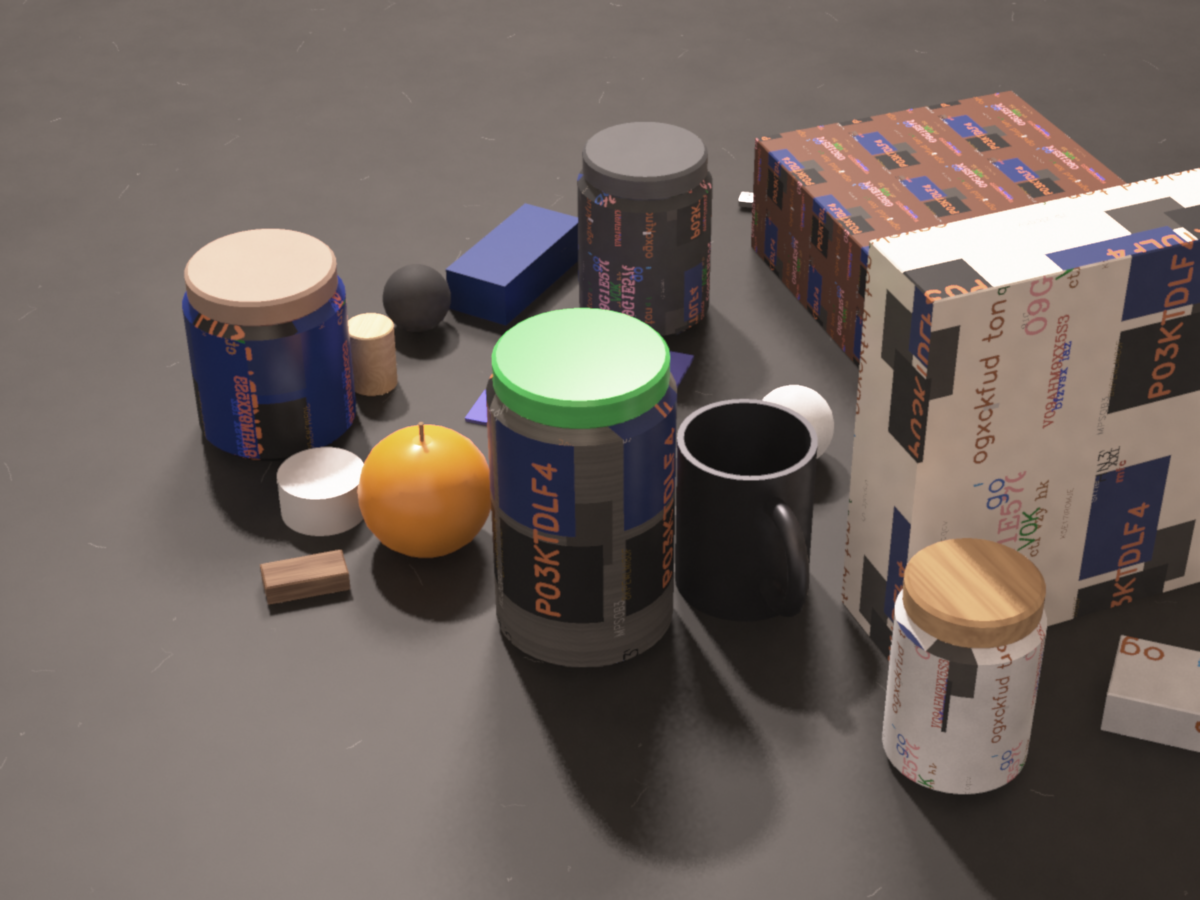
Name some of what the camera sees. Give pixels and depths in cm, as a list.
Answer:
- block (305, 577): 100.7 cm

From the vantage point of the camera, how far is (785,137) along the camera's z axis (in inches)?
48.97

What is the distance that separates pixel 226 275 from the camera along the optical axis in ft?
3.505

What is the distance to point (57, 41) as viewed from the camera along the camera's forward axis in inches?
60.90

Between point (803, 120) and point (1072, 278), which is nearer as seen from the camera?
point (1072, 278)

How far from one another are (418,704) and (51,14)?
853 millimetres

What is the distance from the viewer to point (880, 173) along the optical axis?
3.955ft

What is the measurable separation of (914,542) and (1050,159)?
0.386 meters

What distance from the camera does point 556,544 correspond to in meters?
0.920

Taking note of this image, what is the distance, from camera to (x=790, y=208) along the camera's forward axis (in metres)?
1.217

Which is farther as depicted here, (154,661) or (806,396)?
(806,396)

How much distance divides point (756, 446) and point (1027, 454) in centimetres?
14.7

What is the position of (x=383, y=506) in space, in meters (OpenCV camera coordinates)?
(-0.106, 0.028, 1.003)

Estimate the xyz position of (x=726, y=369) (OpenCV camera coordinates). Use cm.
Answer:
(7.2, -4.6, 117.6)

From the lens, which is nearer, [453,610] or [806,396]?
[453,610]

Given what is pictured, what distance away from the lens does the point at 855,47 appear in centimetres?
152.8

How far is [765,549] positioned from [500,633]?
13.4 cm

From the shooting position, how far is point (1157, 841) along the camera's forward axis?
0.876m
